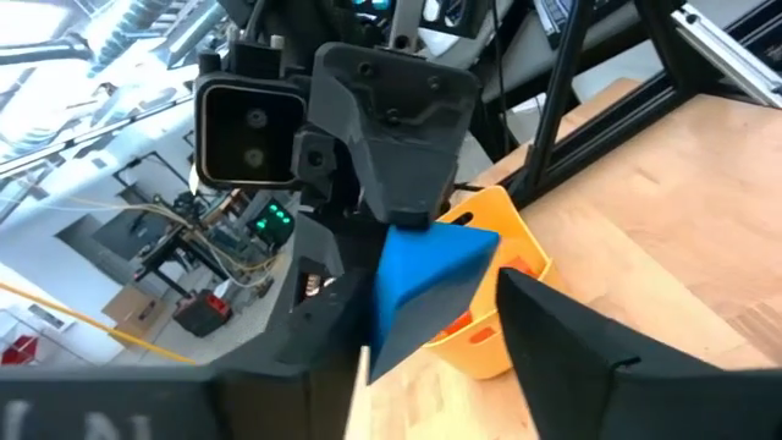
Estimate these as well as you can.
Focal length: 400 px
How far is the blue block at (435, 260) from the end of the gripper fingers (millimetres)? Just the number.
25
